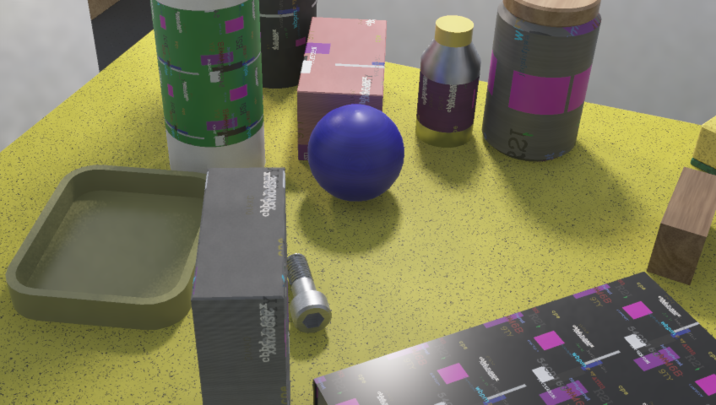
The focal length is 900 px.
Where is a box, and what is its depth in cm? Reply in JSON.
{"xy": [242, 288], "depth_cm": 36.8}
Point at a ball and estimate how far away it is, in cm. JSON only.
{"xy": [355, 153], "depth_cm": 63.8}
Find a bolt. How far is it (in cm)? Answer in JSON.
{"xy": [306, 299], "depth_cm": 56.4}
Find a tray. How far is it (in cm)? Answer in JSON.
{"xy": [111, 249], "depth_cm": 63.0}
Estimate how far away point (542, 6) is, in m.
0.657
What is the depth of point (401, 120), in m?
0.783
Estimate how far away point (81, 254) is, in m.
0.625
